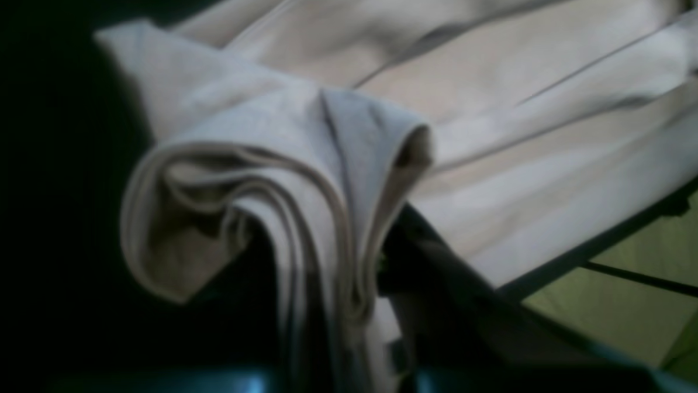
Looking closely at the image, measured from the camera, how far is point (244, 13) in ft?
0.47

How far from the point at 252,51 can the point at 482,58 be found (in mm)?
115

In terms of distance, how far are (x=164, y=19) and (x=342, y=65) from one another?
0.270ft

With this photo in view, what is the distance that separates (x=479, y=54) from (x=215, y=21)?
0.425ft

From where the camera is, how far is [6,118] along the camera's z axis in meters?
0.14

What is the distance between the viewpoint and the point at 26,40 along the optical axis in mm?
139

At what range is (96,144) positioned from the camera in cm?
14.3

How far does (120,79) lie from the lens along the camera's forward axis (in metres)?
0.14

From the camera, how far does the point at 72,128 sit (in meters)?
0.14

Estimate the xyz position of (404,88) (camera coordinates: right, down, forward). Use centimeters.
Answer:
(2.8, -5.4, 15.8)

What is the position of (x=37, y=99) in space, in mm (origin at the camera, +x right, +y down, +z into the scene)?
(-139, -43, 140)

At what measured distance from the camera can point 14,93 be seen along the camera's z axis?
13.9 cm

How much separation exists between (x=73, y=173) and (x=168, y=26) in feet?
0.26

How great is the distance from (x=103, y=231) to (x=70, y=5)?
0.10m

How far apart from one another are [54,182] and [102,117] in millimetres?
38

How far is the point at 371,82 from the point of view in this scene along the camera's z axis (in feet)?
0.52

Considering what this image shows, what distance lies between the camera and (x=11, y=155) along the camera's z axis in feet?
0.46

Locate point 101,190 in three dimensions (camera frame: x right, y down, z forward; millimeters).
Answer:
(-114, -3, 146)
